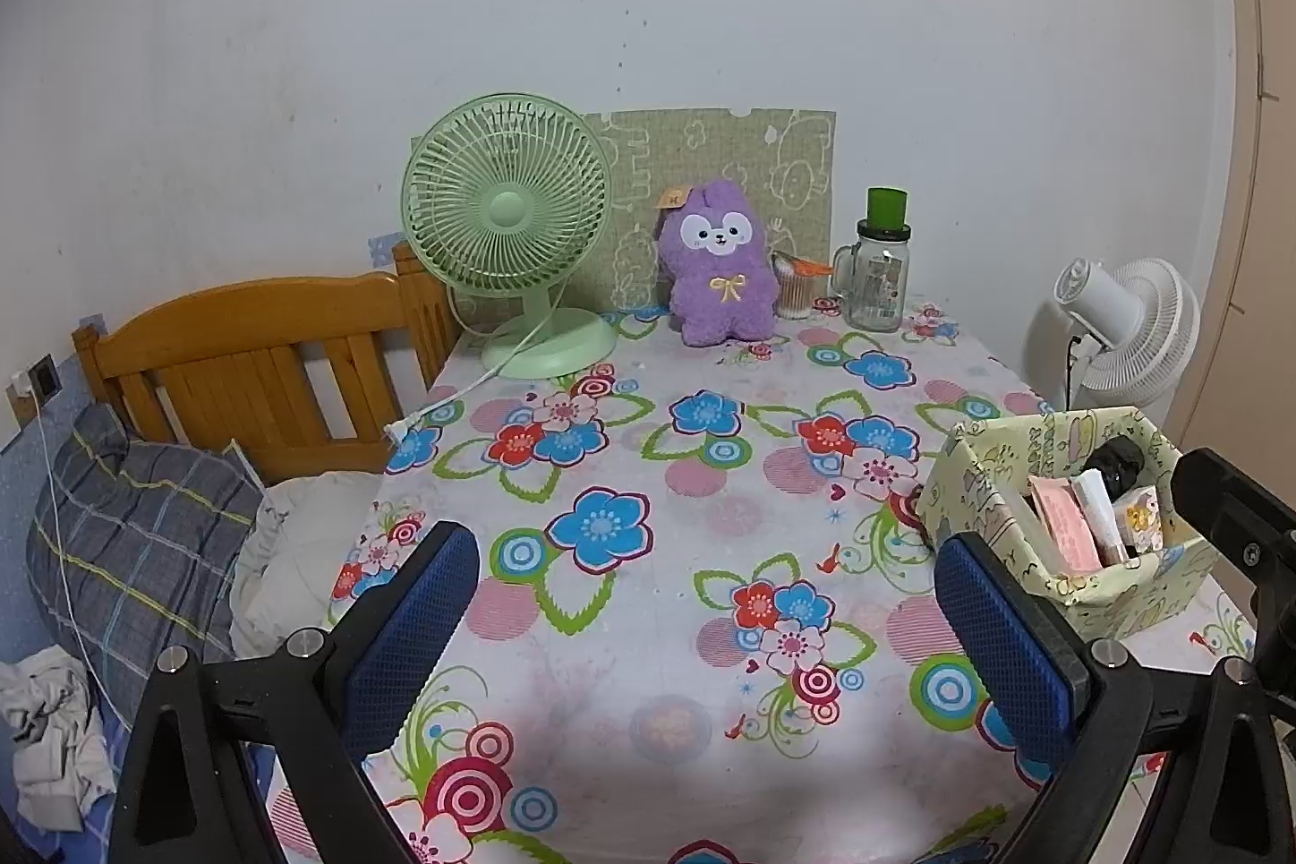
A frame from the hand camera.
Report the depth value at the wooden headboard. Tell me briefly. -> Depth: 70.3 cm.
Report the depth value at the green desk fan. Tell me briefly. -> Depth: 48.6 cm.
Report the depth value at the purple plush toy. Tell me briefly. -> Depth: 67.8 cm.
Looking at the purple plush toy, how wide is it? Tell me briefly. -> About 12.4 cm, judging by the image.
